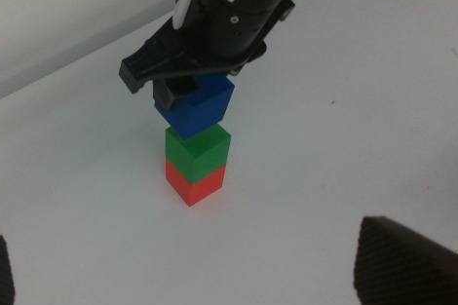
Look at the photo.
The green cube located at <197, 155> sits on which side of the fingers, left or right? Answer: Right!
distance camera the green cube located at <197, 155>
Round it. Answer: The depth is 44 cm.
